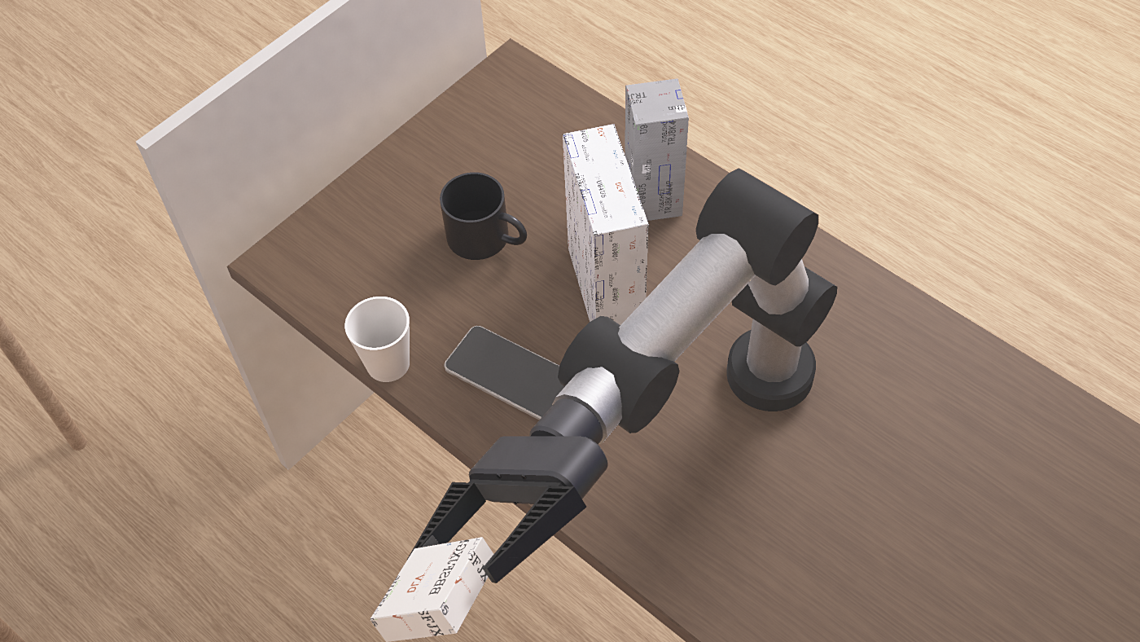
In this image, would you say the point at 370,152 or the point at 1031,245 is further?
the point at 1031,245

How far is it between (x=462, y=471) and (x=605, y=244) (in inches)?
35.74

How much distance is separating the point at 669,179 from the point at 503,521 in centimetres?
79.0

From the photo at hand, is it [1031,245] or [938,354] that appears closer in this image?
[938,354]

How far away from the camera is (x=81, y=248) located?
2590 millimetres

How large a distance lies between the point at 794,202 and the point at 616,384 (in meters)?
0.242

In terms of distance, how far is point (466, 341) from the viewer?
1646mm

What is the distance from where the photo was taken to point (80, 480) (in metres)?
2.299

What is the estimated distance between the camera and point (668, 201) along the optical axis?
1.729 meters

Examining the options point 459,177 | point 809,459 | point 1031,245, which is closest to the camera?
point 809,459

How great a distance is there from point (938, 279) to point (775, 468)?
1080 mm

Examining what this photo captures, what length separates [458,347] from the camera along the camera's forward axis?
5.385ft

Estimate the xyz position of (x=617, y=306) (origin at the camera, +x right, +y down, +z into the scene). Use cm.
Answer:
(5.8, -1.7, 158.7)

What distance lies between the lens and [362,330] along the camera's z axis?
1608mm

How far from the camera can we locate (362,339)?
161.4 cm

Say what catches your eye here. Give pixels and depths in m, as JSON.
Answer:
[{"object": "phone", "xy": [506, 371], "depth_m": 1.620}]

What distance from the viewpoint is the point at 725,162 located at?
8.744 feet

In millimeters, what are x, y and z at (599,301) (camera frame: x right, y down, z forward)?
(36, -23, 1570)
